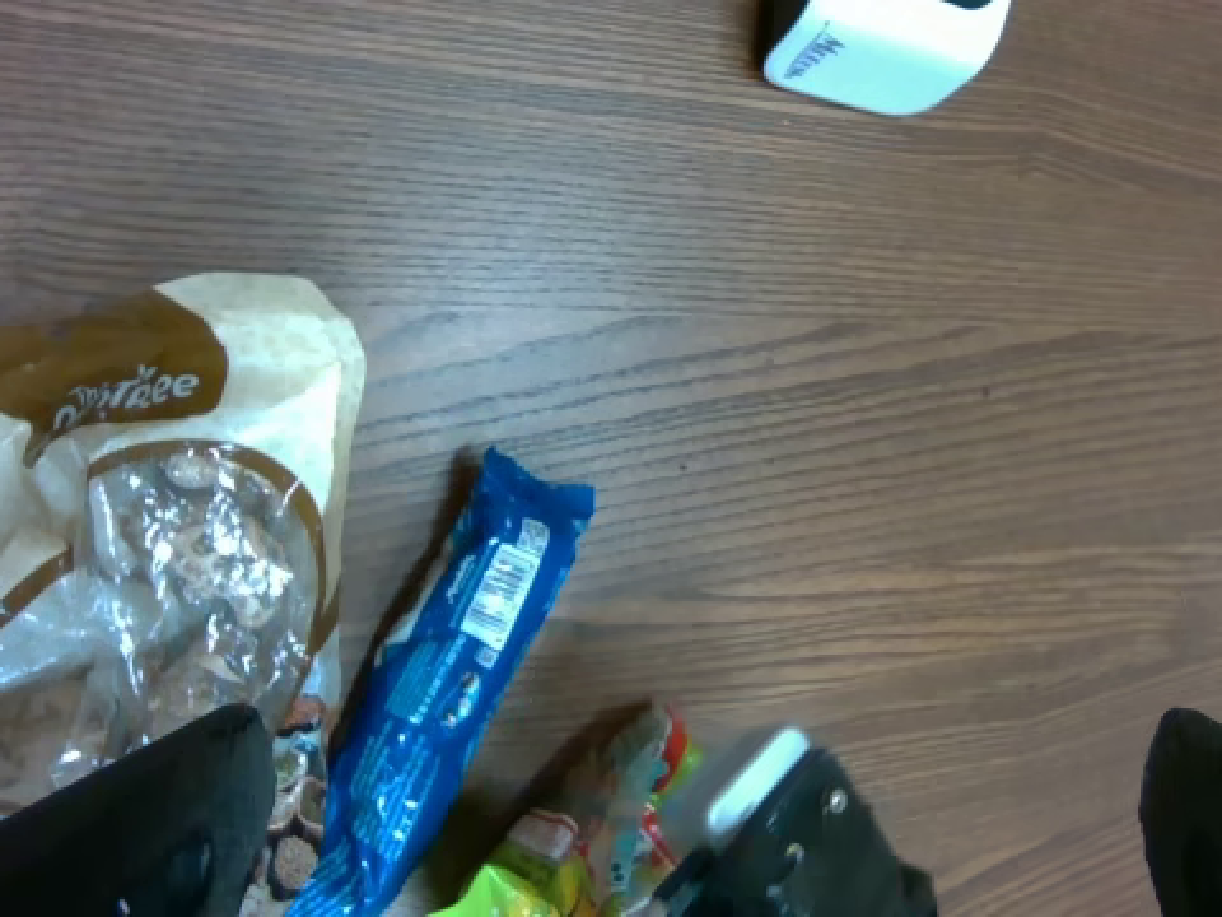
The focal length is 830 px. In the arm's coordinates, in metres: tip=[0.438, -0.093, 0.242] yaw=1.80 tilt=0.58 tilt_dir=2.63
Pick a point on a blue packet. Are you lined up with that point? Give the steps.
Blue packet: pixel (451, 650)
Spot straight below the gripper: (436, 521)
Gap right in the picture ≈ 0.001 m
Gap up in the picture ≈ -0.042 m
Picture right, in the arm's axes = (cos(yaw), sin(yaw)) = (cos(1.80), sin(1.80)) = (-0.227, 0.974)
Picture up, in the arm's axes = (-sin(yaw), cos(yaw)) = (-0.974, -0.227)
Move = gap right × picture right + gap up × picture up = 0.001 × (-0.227, 0.974) + (-0.042) × (-0.974, -0.227) = (0.041, 0.011) m
Target = tip + move = (0.438, -0.093) + (0.041, 0.011) = (0.479, -0.082) m
Length of the move = √(0.041² + 0.011²) = 0.042 m
Lined up (within 0.02 m)? 0.042 ≥ 0.02, so no
